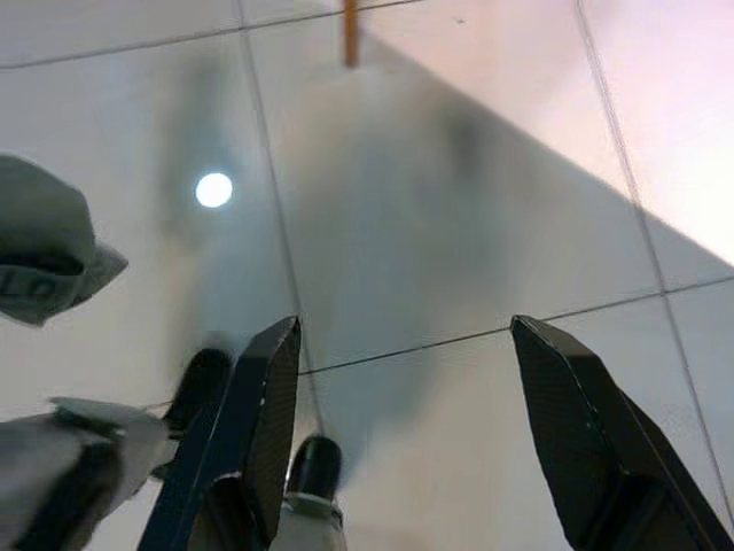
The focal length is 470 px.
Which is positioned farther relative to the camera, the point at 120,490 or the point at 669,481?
the point at 120,490

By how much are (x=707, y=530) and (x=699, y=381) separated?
0.804 meters

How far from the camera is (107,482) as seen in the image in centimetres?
34.1

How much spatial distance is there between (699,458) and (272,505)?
84.2 centimetres

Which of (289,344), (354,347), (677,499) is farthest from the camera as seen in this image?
(354,347)

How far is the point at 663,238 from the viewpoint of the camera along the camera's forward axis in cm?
74.6

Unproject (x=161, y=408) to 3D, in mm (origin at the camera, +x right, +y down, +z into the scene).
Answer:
(-300, 201, 696)

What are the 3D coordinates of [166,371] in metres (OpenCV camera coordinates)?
(-0.291, 0.147, 0.695)

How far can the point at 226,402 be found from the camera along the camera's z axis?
8.0 centimetres

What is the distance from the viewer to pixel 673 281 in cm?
73.9

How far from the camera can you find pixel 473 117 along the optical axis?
2.583 feet

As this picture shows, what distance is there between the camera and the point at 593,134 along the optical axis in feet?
2.528

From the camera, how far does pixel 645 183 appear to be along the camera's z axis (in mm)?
760

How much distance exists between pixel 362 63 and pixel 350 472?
0.645 m

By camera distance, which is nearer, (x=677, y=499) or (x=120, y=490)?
(x=677, y=499)

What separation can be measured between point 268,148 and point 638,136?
606 millimetres

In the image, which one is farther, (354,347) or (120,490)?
(354,347)

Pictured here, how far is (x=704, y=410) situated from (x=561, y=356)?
0.810 m

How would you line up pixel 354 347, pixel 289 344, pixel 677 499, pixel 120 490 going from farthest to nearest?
1. pixel 354 347
2. pixel 120 490
3. pixel 289 344
4. pixel 677 499

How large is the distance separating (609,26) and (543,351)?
0.909 meters

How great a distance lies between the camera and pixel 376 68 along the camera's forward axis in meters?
0.780

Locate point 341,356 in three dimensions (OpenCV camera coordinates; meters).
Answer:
(-0.033, 0.124, 0.692)

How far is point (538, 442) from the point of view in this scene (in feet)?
0.331
